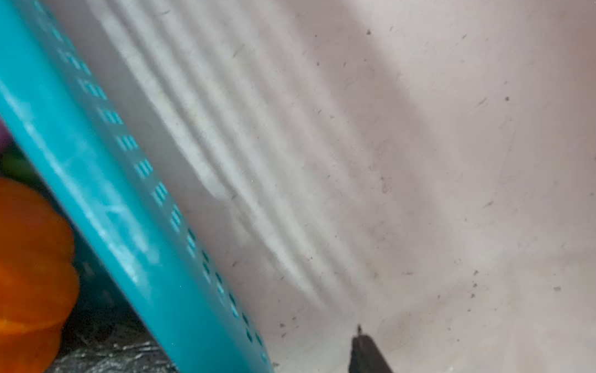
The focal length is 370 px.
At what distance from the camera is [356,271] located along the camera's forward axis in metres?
0.187

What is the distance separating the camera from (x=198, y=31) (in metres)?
0.155

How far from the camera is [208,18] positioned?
0.154 m

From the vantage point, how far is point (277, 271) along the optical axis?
184mm

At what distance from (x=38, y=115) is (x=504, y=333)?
0.720ft

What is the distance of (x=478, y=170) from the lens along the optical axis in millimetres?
179

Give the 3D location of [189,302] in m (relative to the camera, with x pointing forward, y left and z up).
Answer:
(0.072, 0.021, -0.020)

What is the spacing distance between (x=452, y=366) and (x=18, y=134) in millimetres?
212

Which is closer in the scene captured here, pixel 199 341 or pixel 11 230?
pixel 199 341

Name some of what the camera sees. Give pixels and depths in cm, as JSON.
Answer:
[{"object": "teal basket", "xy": [83, 160], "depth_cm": 6.5}]

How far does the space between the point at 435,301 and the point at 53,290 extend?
0.166 meters

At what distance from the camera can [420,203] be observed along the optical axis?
18.1 cm

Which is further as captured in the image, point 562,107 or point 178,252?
point 562,107

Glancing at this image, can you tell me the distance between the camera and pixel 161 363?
0.156 metres

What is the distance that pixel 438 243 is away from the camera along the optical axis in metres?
0.186

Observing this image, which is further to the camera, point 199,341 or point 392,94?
point 392,94

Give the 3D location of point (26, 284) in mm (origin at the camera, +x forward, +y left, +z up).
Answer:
(115, 84, -28)

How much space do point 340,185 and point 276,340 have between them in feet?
0.262
